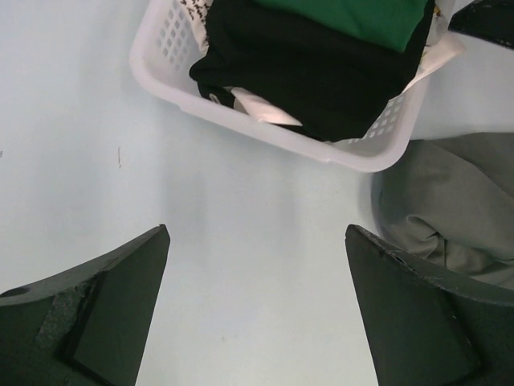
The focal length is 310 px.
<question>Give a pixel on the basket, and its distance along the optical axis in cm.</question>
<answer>(242, 121), 28 cm</answer>
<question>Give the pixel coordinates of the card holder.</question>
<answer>I'd need a view that shows the card holder, and this one doesn't.</answer>
